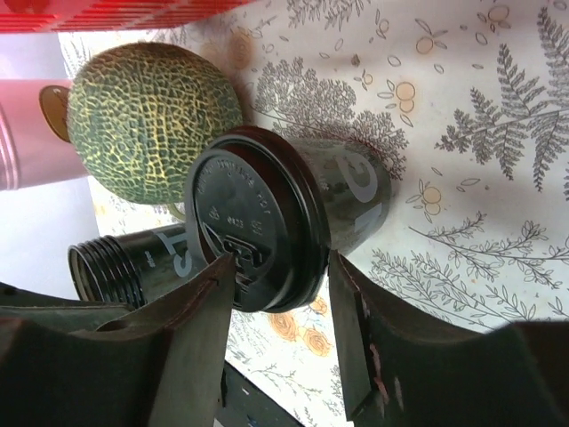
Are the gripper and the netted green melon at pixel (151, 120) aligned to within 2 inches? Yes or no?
no

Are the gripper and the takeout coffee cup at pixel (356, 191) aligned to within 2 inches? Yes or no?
yes

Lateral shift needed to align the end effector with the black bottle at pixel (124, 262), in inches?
5.4 inches left

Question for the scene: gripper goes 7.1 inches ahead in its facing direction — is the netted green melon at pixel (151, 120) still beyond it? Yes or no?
no

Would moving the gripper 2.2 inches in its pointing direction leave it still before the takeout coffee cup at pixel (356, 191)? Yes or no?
no

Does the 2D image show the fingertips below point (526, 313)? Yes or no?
no

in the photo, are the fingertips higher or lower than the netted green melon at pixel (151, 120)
lower

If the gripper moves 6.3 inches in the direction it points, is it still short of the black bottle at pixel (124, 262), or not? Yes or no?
no

